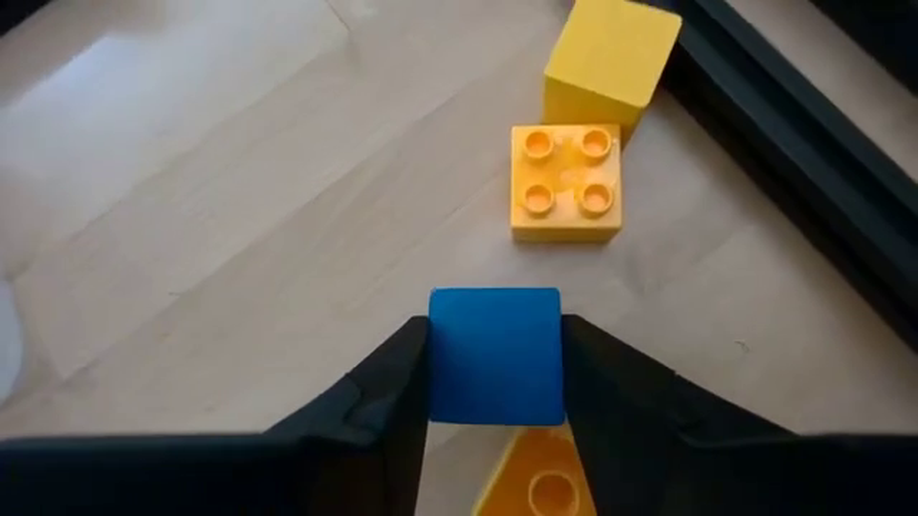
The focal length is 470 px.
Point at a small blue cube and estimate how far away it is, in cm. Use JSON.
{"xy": [495, 351], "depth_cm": 10.0}
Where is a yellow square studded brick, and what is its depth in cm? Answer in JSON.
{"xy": [567, 179], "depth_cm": 13.7}
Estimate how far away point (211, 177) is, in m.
0.179
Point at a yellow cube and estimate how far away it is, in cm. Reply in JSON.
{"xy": [610, 50], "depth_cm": 13.2}
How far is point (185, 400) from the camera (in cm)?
16.6
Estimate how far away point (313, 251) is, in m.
0.168
